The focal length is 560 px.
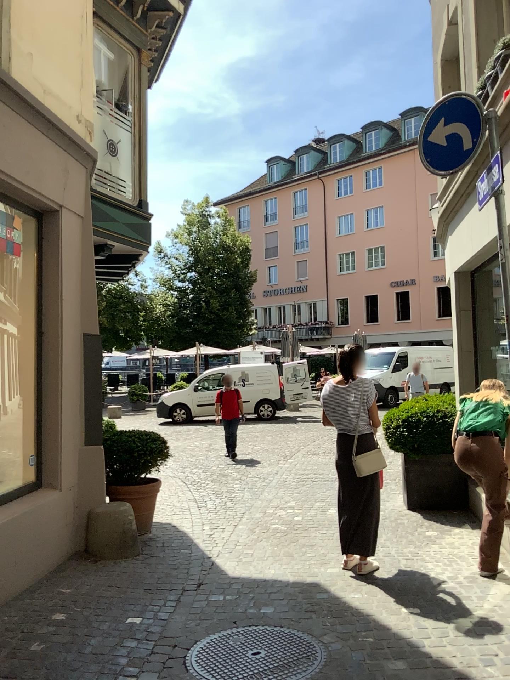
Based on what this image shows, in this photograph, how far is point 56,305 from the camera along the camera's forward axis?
459 centimetres

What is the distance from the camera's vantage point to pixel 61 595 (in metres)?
3.83

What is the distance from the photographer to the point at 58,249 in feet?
15.1

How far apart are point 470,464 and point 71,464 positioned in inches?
122

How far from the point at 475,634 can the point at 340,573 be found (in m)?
1.24

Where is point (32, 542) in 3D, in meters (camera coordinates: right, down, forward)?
(-1.59, 1.45, 4.00)

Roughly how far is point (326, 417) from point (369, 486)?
60cm

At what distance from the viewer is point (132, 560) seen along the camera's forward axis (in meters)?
4.49

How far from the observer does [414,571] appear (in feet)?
13.1

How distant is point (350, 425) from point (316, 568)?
1.10 metres

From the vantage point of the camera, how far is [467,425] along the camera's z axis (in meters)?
4.00

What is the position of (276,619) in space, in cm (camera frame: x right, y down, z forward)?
(12, 165, 332)

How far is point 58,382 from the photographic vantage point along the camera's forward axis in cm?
459

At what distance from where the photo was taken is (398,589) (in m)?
3.69

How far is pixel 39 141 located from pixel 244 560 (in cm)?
360

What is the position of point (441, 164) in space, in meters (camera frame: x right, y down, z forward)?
(1.31, -1.23, 4.00)

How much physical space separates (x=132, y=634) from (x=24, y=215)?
3.11 meters

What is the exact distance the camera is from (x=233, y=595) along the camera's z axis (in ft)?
12.2
